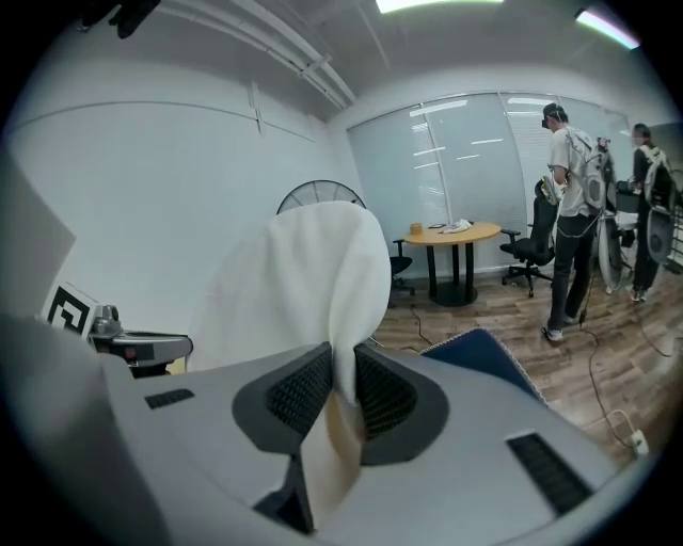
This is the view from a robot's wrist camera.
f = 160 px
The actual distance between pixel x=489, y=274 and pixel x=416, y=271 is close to 3.9 feet.
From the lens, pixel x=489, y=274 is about 6.6 feet away.
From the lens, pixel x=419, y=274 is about 8.4 feet away.
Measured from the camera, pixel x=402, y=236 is 8.1 feet away.
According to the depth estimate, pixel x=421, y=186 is 6.8 feet from the camera.
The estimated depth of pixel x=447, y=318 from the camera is 4.9 feet.
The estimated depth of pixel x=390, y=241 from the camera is 8.5 feet.
